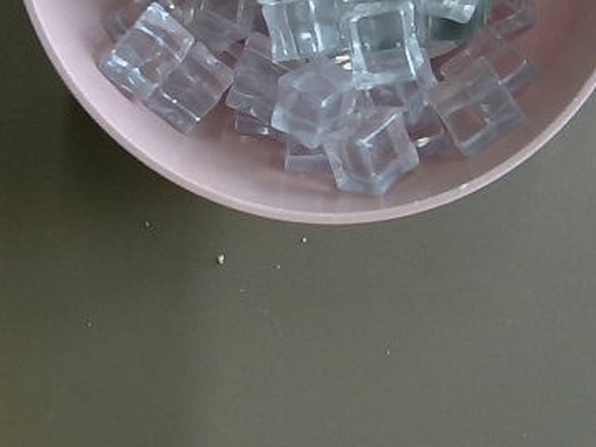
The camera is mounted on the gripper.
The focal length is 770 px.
The point at (283, 24) lies at roughly 25 centimeters from the camera.
The difference in camera distance, the point at (343, 331) minus the point at (235, 40), is 7 centimeters.
The vector from the point at (532, 434) to the point at (235, 40) has a length of 22 centimeters.
Judging by eye, the point at (136, 285) is 34 centimeters from the camera.
The point at (283, 24) lies at a distance from the point at (70, 432) of about 21 centimeters.
From where the picture was taken, the point at (326, 177) is about 27 centimeters away.
